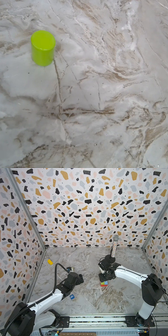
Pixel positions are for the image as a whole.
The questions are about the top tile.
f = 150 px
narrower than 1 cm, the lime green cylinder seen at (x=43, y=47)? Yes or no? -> no
